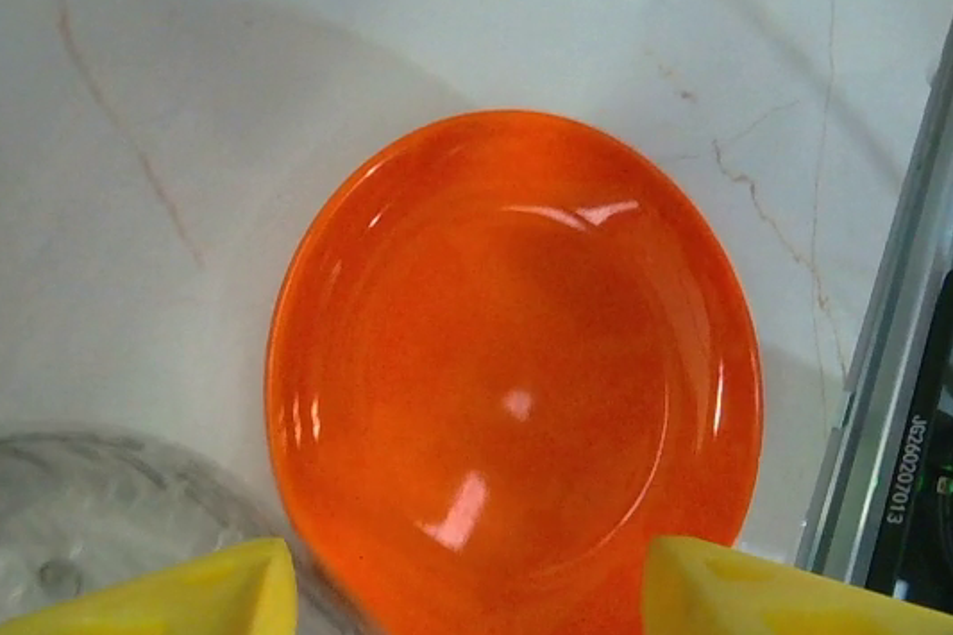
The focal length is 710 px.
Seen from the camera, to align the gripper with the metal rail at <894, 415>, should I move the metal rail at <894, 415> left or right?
left
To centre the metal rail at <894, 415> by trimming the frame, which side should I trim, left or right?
left
